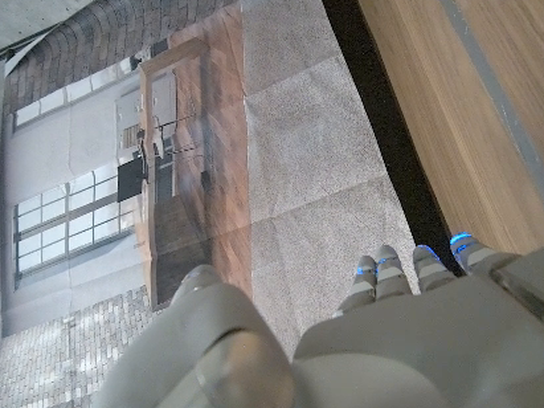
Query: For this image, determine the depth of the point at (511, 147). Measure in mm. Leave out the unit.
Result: 211
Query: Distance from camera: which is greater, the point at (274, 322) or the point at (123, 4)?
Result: point at (123, 4)
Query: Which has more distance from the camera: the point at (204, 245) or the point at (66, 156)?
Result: point at (66, 156)
